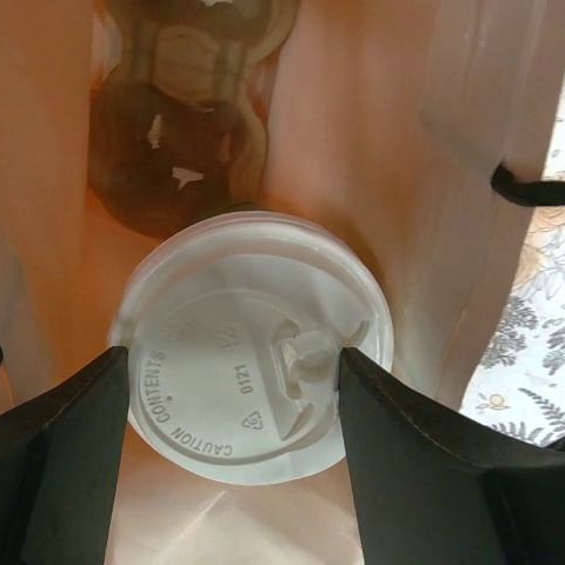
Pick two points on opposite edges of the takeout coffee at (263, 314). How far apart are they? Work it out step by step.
True span ≈ 8.0 cm
Edge pixels: (186, 468), (309, 225)
Span in pixels = √((309 − 186)² + (468 − 225)²) = 272 px
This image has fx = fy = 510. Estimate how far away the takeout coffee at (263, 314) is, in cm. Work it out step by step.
Distance = focal length × true span / span in pixels = 510 × 8.0 / 272 = 15.0 cm
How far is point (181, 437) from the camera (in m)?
0.149
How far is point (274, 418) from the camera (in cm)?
15.1
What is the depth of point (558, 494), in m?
0.049
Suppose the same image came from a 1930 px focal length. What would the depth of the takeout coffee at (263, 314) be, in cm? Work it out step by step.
Distance = focal length × true span / span in pixels = 1930 × 8.0 / 272 = 56.8 cm
